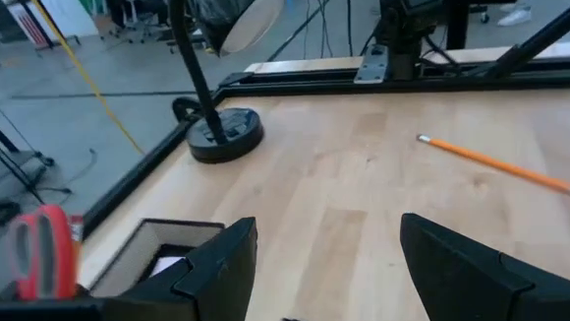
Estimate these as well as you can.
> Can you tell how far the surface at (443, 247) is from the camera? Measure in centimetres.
7.7
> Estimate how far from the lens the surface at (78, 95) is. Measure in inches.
157.8
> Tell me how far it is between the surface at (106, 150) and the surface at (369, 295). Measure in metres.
2.848
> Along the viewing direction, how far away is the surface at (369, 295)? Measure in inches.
10.9
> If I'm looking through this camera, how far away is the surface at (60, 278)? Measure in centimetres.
21.5
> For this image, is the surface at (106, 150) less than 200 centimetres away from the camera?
No
